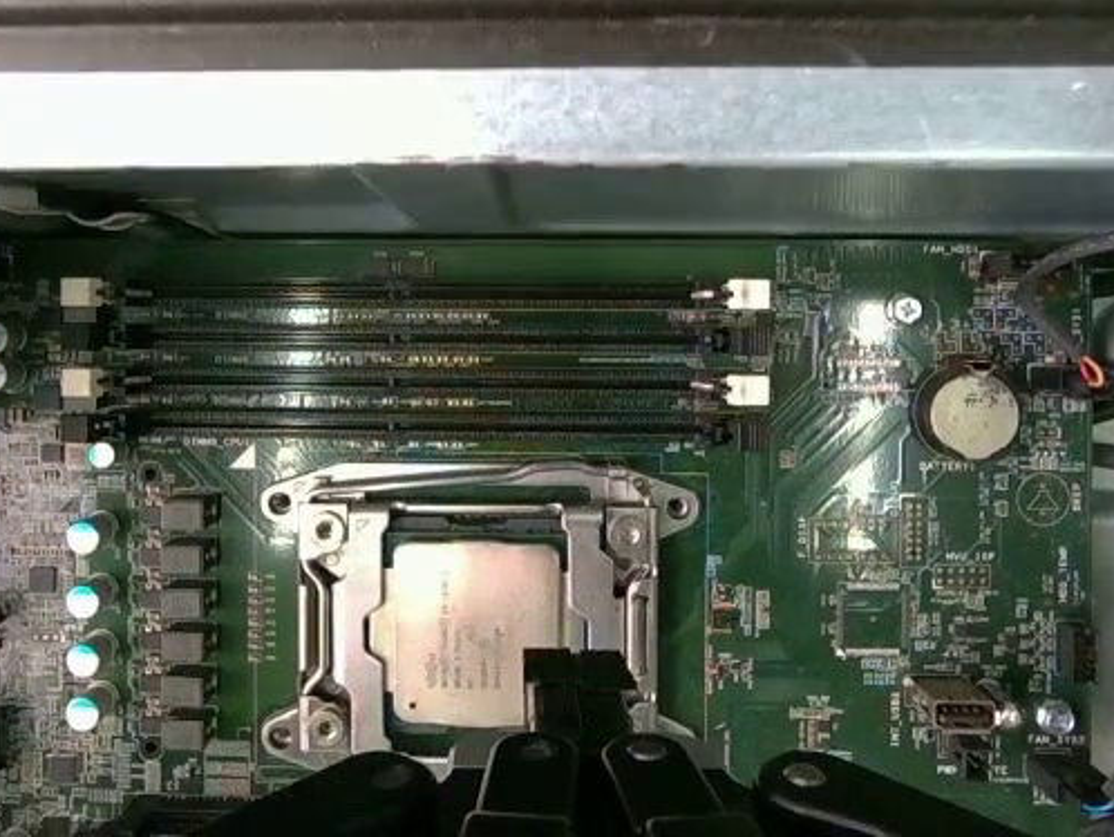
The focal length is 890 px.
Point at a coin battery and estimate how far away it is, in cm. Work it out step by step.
Position in the image: (967, 412)
Opposite edges: (913, 410), (1021, 410)
Apparent size = 1021 - 913 = 108 px
Real size ≈ 2.3 cm
Depth = focal length · real size / apparent size = 890 · 2.3 / 108 = 19.0 cm
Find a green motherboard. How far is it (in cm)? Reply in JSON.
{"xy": [844, 535], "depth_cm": 20.6}
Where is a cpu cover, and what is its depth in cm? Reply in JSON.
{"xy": [325, 603], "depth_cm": 20.6}
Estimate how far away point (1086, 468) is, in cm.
20.5
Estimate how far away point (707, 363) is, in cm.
20.3
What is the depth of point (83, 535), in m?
0.205
